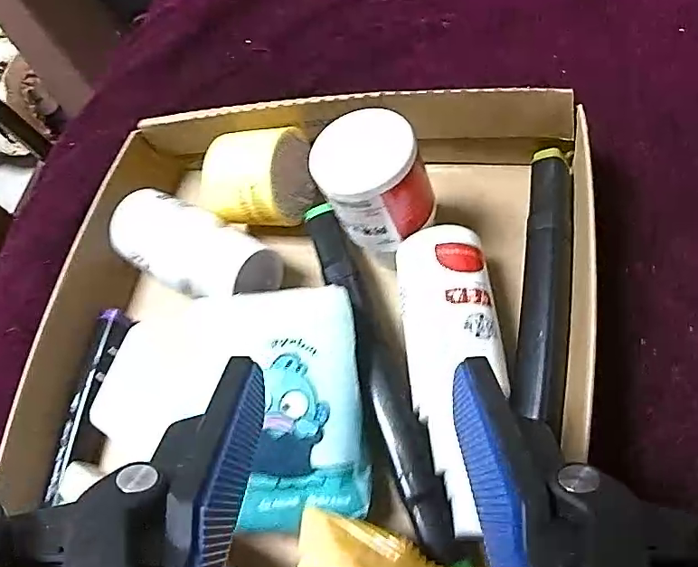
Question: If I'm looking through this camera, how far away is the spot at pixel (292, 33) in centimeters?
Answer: Roughly 29.8cm.

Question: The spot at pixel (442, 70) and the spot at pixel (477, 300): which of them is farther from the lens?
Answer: I'd go with the spot at pixel (442, 70).

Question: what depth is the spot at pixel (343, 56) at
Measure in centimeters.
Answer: Close to 27.7cm.

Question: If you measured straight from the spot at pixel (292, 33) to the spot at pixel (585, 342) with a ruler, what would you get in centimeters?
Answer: I get 24.3cm.

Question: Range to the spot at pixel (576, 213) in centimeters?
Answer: 17.4cm from the camera.

